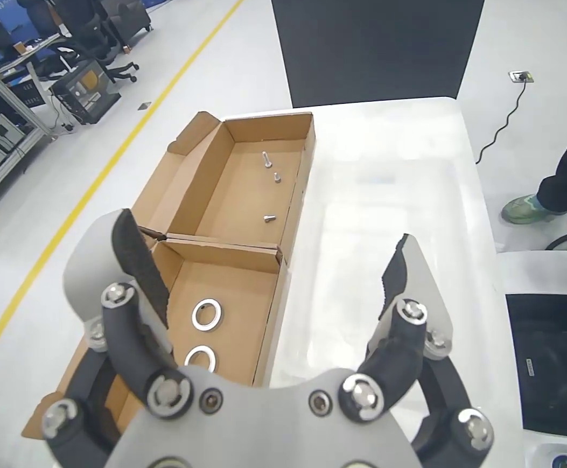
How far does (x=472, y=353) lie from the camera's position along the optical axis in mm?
321

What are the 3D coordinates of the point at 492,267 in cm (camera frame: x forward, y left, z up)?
(36.5, -29.0, -4.6)

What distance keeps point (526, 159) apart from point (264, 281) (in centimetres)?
154.7

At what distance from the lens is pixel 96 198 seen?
180.2 centimetres

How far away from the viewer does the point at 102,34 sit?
2499 millimetres

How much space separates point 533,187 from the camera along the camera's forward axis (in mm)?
1171

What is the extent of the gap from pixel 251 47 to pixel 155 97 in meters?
1.155

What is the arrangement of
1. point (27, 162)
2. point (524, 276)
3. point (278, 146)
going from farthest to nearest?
point (27, 162) → point (524, 276) → point (278, 146)

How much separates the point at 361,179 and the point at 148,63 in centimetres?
374.8

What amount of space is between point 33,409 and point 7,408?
0.626 feet

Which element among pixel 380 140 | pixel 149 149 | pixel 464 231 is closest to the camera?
pixel 464 231

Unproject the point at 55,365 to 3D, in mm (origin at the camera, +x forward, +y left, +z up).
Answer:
(1191, 1151, -674)

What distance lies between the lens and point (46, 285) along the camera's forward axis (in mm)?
1471

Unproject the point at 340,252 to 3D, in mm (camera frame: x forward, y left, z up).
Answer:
(427, -92, -29)

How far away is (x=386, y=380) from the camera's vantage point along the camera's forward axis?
0.070 metres

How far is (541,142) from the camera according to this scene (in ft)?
4.222

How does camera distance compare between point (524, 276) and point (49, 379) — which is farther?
point (49, 379)

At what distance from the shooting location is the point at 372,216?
44.9 cm

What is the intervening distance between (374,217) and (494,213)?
3.403ft

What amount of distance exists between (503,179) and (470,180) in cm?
107.4

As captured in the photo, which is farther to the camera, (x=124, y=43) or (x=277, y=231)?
(x=124, y=43)

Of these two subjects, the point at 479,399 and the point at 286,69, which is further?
the point at 286,69

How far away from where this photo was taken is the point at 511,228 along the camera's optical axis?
1093 millimetres
